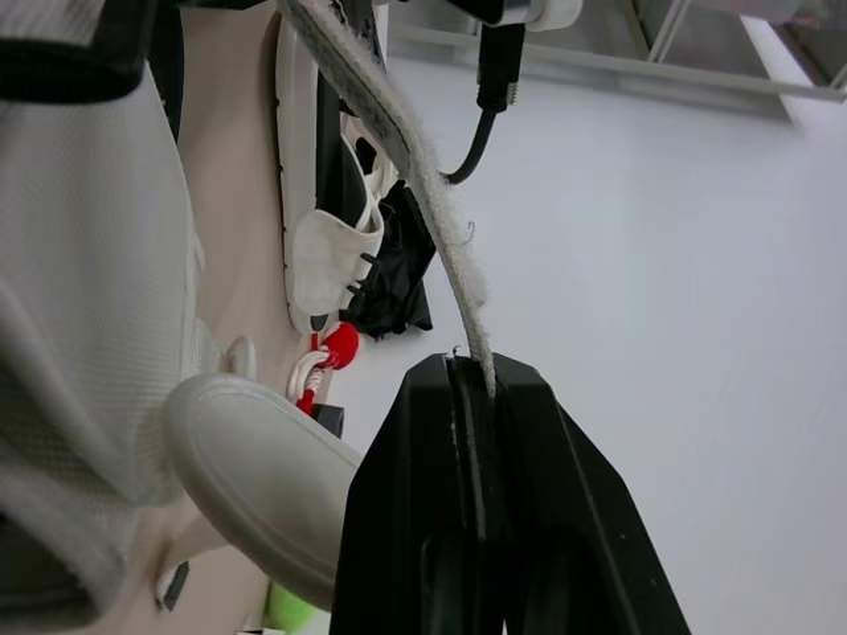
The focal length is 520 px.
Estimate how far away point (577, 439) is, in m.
0.067
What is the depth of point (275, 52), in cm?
26.7
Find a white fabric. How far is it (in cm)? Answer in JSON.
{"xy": [262, 470], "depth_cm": 9.1}
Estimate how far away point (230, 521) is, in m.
0.085
